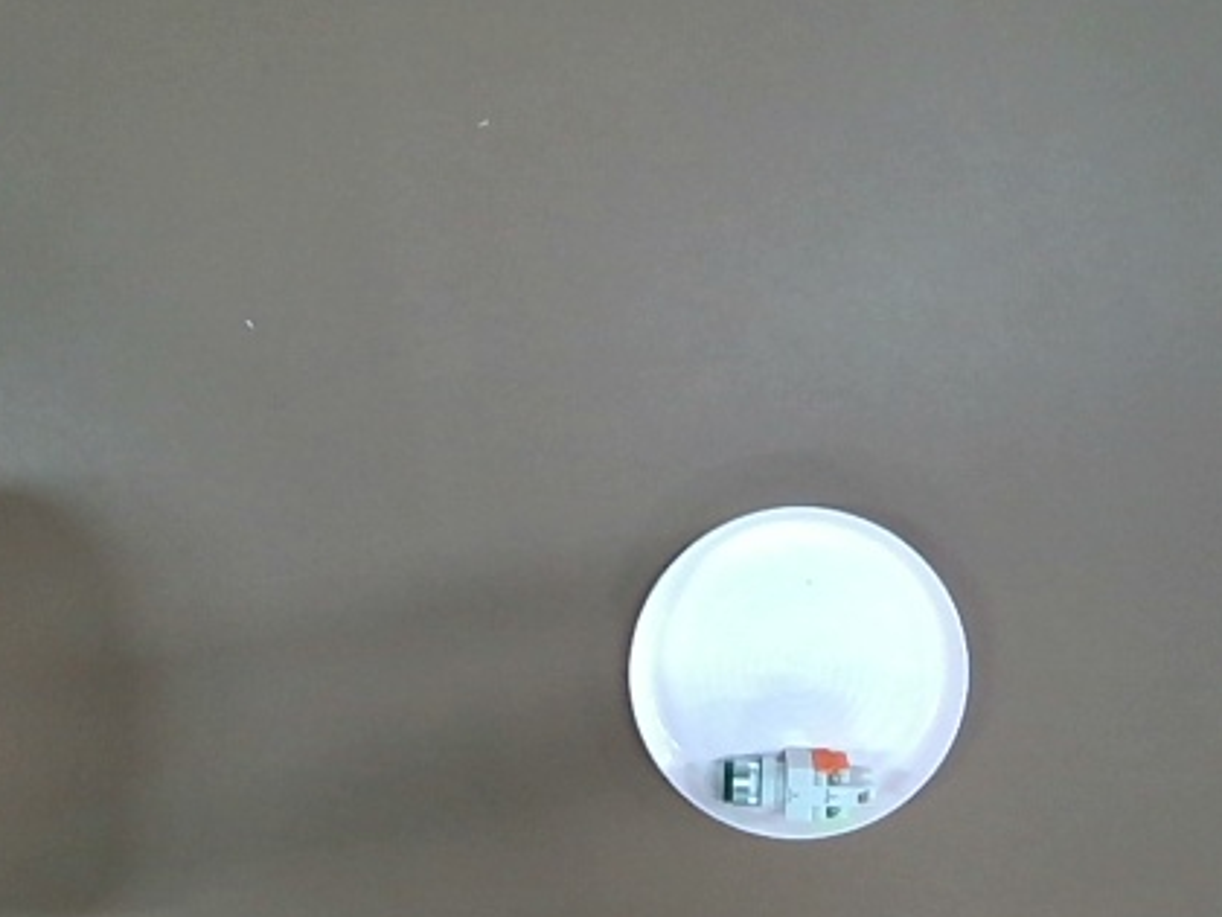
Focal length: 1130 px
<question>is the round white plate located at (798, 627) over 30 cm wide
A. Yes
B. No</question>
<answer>B</answer>
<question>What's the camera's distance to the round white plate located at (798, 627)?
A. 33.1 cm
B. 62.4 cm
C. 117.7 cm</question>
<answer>B</answer>
